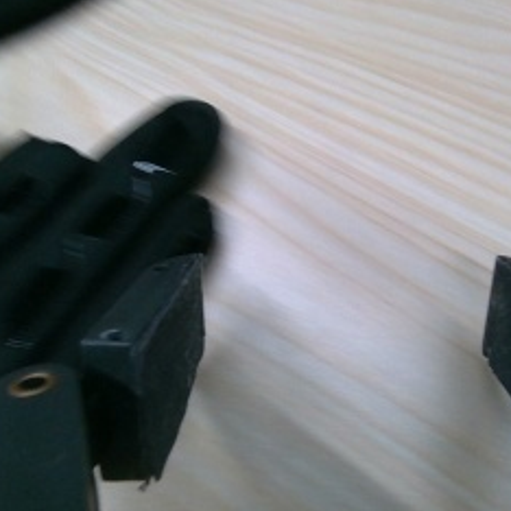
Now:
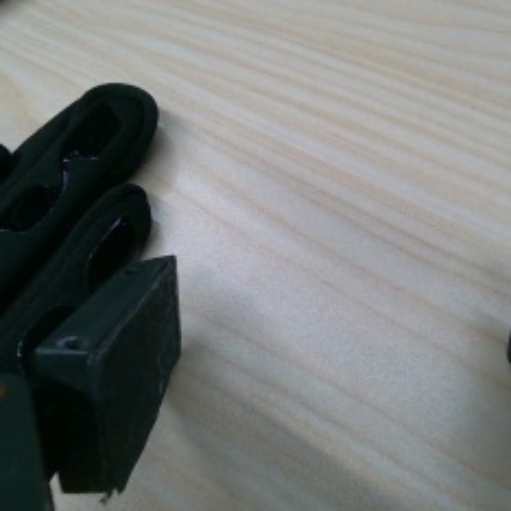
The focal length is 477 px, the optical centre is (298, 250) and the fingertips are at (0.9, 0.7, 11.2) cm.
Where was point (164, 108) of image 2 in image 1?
[228, 122]
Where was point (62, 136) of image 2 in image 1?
[135, 147]
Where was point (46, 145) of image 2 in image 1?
[121, 155]
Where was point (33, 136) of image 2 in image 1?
[115, 148]
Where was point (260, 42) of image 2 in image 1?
[318, 62]
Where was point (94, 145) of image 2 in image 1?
[165, 157]
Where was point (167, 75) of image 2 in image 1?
[229, 90]
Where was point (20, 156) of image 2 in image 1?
[97, 165]
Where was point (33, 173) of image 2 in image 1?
[109, 182]
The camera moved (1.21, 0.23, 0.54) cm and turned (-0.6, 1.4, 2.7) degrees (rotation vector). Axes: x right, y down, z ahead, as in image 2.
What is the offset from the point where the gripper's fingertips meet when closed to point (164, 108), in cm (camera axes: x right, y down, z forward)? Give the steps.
In image 1: (228, 122)
Lens distortion: small
Corrected for the turn = (228, 122) rotated by (0.6, -1.4, -2.7) degrees = (210, 120)
Disparity in x = 210 - 164 = 46 px
Pixels from centre = 210 - 298 = -88 px
Depth = (focal length * move right - pixels from centre * move ahead) / disparity = (477 * 1.21 - (-88) * 0.54) / 46 = (577.17 - (-47.52)) / 46 = 624.69 / 46 = 13.6 cm
Right of the camera = (x - centre x) * depth / focal length = (164 - 298) * 13.6 / 477 = -3.8 cm
Down from the camera = (y - centre y) * depth / focal length = (108 - 250) * 13.6 / 477 = -4.0 cm
From the fingertips = (right, down, depth) - fingertips = (-3.8, -4.0, 13.6) - (0.9, 0.7, 11.2) = (-4.7, -4.7, 2.4) cm
Would closing now pinch that exact spot? no
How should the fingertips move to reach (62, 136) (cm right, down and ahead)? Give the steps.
In image 1: (135, 147)
Lens distortion: small
Corrected for the turn = (135, 147) rotated by (0.6, -1.4, -2.7) degrees = (117, 149)
Disparity in x = 117 - 62 = 55 px
Pixels from centre = 117 - 298 = -181 px
Depth = (focal length * move right - pixels from centre * move ahead) / disparity = (477 * 1.21 - (-181) * 0.54) / 55 = (577.17 - (-97.74)) / 55 = 674.91 / 55 = 12.3 cm
Right of the camera = (x - centre x) * depth / focal length = (62 - 298) * 12.3 / 477 = -6.1 cm
Down from the camera = (y - centre y) * depth / focal length = (136 - 250) * 12.3 / 477 = -2.9 cm
From the fingertips = (right, down, depth) - fingertips = (-6.1, -2.9, 12.3) - (0.9, 0.7, 11.2) = (-7.0, -3.6, 1.1) cm
Would closing now pinch that exact spot? no
